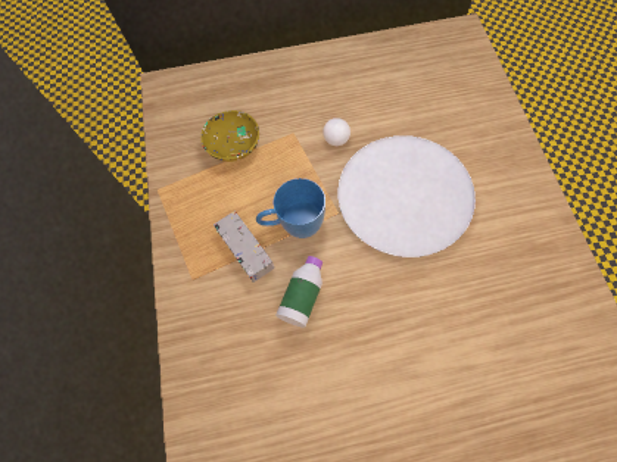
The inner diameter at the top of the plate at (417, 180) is 26.6 centimetres.
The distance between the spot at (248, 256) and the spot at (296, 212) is 13.7 centimetres.
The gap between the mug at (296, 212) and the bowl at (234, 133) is 12.1 centimetres.
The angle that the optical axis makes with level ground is 66 degrees.
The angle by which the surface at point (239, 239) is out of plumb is 90 degrees.
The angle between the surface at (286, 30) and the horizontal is 90 degrees.
